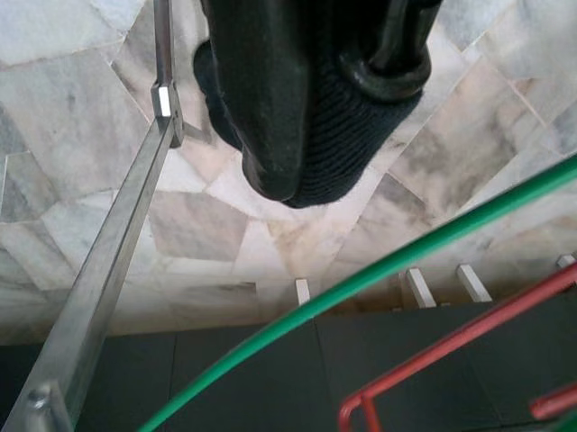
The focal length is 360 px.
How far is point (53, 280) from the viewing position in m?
1.06

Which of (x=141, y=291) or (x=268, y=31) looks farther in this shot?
(x=141, y=291)

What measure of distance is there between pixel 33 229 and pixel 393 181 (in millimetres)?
956

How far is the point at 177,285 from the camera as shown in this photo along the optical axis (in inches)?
44.99

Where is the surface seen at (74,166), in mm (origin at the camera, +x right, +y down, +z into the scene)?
(-499, -129, 829)

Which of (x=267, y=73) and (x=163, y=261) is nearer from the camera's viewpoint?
(x=267, y=73)

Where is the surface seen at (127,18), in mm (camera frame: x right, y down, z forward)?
(-294, -370, 646)

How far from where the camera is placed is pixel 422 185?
0.99 metres

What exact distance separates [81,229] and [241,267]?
1.493 feet

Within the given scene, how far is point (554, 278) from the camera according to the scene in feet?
0.70

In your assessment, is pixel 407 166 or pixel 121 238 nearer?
pixel 121 238

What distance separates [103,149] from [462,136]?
859 millimetres

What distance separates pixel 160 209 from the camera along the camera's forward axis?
3.062 ft

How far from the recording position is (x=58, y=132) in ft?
2.53

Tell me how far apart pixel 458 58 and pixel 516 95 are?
7.80 inches

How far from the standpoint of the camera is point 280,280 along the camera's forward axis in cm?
119.3

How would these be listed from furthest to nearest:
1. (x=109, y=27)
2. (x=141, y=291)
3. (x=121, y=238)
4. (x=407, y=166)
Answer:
1. (x=141, y=291)
2. (x=407, y=166)
3. (x=109, y=27)
4. (x=121, y=238)

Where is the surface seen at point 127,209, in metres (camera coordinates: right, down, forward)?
(-0.130, -0.011, 0.289)

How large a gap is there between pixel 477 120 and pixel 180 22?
0.70 m

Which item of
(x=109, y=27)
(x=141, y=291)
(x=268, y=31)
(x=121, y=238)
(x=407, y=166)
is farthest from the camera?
(x=141, y=291)

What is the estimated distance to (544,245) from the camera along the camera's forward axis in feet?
4.08

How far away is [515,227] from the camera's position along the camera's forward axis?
1161 millimetres

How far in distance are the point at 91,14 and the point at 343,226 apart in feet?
2.51
